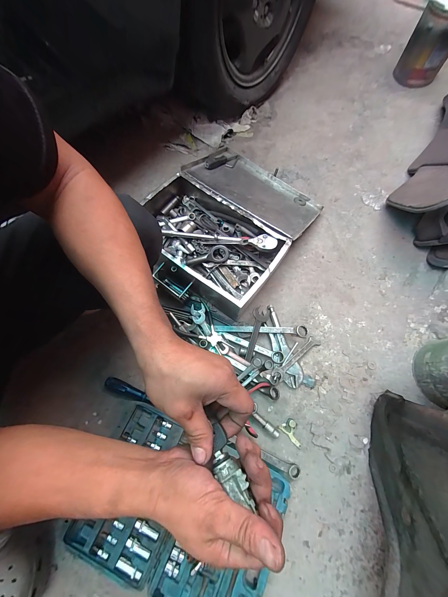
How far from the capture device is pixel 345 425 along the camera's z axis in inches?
21.12

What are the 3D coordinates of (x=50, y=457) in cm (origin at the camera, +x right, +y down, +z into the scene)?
(-18.0, 16.5, 23.7)

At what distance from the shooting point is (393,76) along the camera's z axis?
113.4 centimetres

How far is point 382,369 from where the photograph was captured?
0.581 meters

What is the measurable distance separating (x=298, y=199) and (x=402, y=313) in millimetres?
470

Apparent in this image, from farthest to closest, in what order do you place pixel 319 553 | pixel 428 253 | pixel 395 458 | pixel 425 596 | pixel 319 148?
pixel 319 148, pixel 428 253, pixel 319 553, pixel 395 458, pixel 425 596

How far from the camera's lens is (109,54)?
905 mm

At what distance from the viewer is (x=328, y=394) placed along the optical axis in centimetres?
56.5

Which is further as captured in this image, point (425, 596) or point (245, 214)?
point (245, 214)

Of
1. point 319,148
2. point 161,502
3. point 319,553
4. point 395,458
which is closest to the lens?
point 161,502

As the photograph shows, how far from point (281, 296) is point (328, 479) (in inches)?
17.19

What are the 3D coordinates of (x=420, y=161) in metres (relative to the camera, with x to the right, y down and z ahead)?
(0.684, -0.477, 0.796)

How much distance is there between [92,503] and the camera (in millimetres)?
210

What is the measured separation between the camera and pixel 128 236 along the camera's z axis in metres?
0.270

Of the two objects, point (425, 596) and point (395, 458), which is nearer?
point (425, 596)

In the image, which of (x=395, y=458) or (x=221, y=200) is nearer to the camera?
(x=395, y=458)

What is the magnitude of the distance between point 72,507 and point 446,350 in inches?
27.06

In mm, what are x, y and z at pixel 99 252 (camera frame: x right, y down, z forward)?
(-135, -50, 247)

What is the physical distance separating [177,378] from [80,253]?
0.176 m

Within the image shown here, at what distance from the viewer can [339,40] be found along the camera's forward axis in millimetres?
1375

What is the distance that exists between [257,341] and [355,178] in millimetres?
712

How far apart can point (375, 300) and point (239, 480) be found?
64.4 centimetres

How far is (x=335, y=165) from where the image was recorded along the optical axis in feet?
2.809
